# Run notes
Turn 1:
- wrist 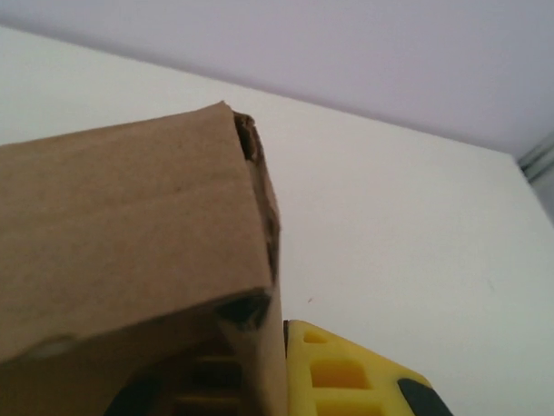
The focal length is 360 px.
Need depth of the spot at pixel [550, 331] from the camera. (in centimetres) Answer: 34.9 centimeters from the camera.
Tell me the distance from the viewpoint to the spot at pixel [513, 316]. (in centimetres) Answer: Estimated at 34.6 centimeters.
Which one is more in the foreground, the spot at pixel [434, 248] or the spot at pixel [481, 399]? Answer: The spot at pixel [481, 399] is nearer the lens.
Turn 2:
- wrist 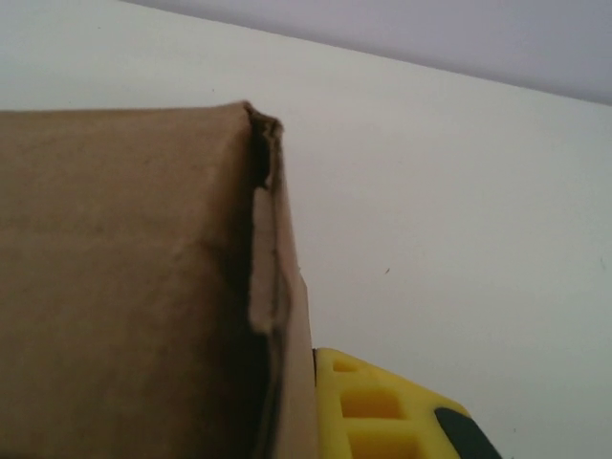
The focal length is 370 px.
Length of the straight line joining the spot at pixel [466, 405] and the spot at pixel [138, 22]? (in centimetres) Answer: About 44.5 centimeters.
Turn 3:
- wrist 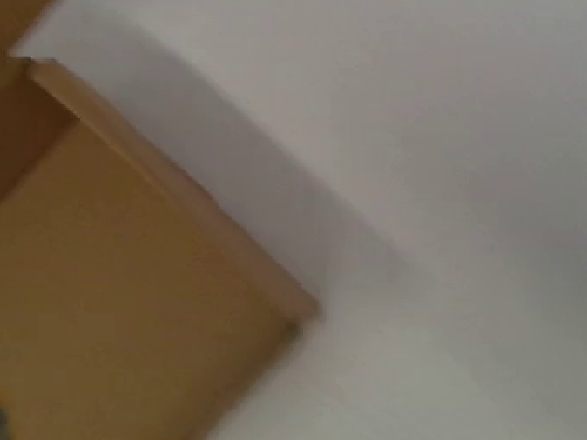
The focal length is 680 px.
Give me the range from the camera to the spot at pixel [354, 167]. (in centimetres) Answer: It's roughly 20.9 centimeters from the lens.
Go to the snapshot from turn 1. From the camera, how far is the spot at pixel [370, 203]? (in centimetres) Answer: 37.9 centimeters or so.
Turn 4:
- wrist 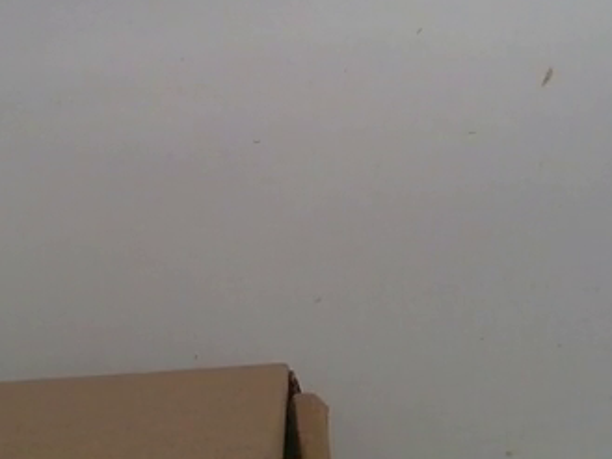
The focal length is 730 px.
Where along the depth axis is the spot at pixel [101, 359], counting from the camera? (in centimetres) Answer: The camera is 17.5 centimeters from the spot at pixel [101, 359].
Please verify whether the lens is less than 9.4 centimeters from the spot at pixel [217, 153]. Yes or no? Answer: no
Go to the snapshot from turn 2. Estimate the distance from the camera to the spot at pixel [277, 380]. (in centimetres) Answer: Its depth is about 7.4 centimeters.
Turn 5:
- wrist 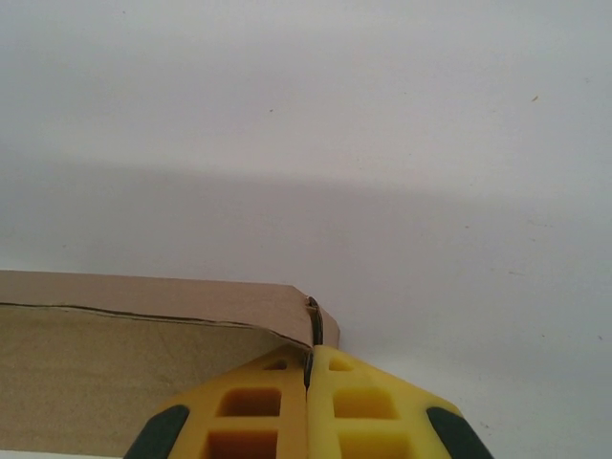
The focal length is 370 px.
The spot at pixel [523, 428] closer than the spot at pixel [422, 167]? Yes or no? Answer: yes
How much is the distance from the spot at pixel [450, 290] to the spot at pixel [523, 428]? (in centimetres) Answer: approx 7.3 centimeters
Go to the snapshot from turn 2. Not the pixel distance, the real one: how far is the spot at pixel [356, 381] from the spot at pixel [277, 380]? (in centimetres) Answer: roughly 1.5 centimeters
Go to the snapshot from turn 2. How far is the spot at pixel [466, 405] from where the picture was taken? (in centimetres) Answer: 24.3 centimeters.
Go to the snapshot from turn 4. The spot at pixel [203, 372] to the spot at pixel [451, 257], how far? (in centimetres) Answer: ~6.8 centimeters
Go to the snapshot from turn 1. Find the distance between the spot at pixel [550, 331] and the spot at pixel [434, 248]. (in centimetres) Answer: About 13.8 centimeters.
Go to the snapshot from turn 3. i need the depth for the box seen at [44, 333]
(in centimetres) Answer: 21.6 centimeters, roughly.
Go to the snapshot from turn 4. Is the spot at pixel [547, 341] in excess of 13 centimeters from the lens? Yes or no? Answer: yes
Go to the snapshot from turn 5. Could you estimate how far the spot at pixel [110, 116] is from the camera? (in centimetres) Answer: It's roughly 27.0 centimeters from the lens.
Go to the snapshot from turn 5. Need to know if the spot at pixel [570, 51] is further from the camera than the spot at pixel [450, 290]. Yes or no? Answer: yes
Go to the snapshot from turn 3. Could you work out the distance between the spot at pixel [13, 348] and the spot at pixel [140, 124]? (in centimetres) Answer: ~8.1 centimeters
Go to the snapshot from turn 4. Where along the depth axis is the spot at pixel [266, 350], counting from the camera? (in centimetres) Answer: About 17.7 centimeters.
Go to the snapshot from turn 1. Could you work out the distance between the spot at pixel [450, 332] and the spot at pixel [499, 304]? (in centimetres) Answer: About 8.0 centimeters apart.
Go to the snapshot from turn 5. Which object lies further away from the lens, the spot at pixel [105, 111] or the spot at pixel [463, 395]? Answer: That would be the spot at pixel [105, 111].
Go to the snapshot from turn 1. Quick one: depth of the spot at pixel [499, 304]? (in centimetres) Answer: Roughly 35.0 centimeters.
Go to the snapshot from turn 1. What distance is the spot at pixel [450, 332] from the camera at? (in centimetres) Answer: That's 31.1 centimeters.
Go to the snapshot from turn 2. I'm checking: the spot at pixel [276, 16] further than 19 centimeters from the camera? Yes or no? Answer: yes
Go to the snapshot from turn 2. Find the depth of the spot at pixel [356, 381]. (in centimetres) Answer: Around 7.3 centimeters.
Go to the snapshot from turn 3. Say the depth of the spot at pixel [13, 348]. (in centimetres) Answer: The spot at pixel [13, 348] sits about 21.7 centimeters away.
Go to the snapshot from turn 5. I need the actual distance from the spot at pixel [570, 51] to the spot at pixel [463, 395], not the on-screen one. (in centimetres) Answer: Around 23.4 centimeters, point to point.
